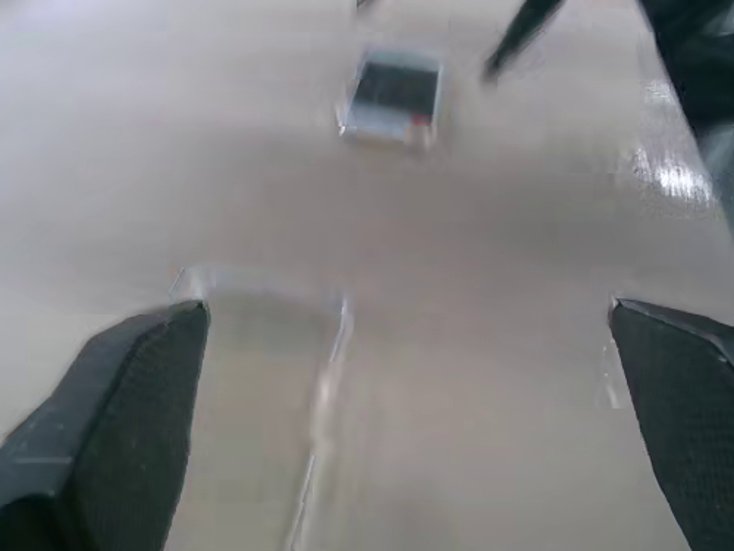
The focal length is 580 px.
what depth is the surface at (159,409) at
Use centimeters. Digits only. 7.6
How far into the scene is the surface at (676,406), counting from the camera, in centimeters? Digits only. 8.0
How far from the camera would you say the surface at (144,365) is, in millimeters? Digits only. 71
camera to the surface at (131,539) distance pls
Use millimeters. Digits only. 67
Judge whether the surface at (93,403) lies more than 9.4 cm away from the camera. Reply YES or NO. NO
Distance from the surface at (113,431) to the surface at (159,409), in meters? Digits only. 0.013
